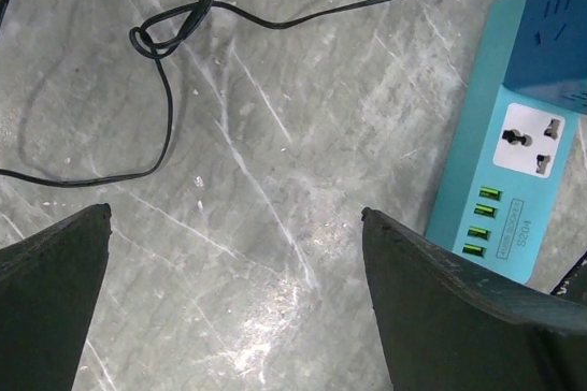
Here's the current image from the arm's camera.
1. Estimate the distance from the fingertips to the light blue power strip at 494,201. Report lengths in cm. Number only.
16.3
